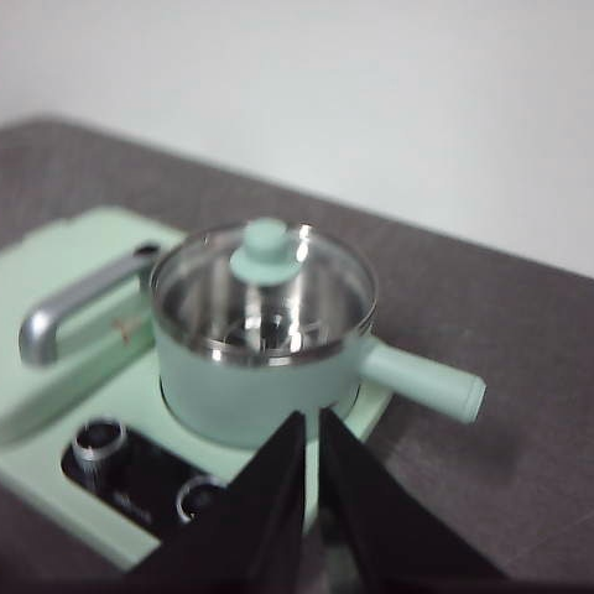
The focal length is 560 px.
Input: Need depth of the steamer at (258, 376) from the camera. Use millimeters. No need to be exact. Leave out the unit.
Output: 337
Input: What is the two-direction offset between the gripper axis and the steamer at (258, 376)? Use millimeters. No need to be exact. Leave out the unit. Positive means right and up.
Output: [-32, -96]
